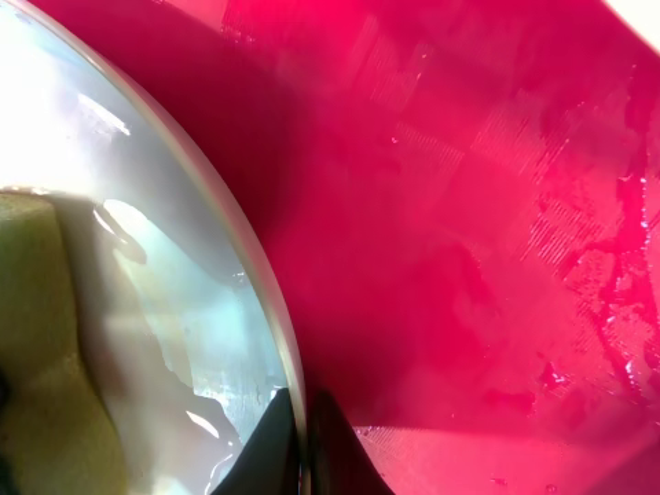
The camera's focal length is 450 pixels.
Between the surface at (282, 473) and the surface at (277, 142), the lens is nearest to the surface at (282, 473).
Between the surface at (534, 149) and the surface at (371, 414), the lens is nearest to the surface at (534, 149).
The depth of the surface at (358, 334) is 0.09 metres.
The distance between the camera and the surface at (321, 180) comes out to 0.09 metres.
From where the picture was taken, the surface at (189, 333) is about 0.10 metres away.
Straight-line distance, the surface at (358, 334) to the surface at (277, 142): 0.04 metres.
